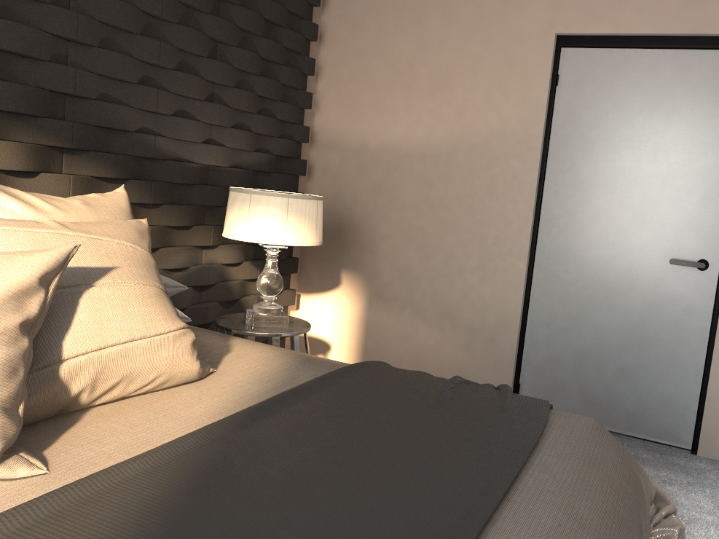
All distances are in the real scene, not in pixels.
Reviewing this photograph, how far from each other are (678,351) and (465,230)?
1310mm

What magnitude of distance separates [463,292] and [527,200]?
641 millimetres

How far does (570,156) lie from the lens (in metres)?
3.37

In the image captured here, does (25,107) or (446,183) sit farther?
(446,183)

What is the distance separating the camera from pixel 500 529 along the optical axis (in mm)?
1132

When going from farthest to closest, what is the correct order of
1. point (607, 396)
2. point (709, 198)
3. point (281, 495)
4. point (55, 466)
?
point (607, 396) > point (709, 198) > point (55, 466) > point (281, 495)

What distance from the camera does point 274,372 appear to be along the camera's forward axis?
187 cm

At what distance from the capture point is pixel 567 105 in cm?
336

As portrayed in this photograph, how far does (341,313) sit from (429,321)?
0.60 m

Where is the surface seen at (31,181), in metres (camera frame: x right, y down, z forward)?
(-1.17, -0.32, 2.45)

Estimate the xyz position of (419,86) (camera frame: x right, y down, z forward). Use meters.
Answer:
(0.35, -1.07, 3.71)

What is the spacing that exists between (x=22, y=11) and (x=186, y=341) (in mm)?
1463

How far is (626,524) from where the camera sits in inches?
54.2

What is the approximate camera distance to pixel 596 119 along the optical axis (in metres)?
3.29

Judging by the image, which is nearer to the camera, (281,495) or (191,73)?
(281,495)

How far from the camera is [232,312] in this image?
11.7ft

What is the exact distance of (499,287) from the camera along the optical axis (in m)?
3.56

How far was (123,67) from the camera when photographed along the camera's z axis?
2680mm

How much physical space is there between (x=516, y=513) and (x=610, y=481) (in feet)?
1.37

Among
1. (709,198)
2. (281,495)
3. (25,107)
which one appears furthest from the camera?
(709,198)

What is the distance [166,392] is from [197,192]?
1.71 metres

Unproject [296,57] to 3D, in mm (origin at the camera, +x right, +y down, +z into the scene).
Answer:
(-355, -1221, 3743)
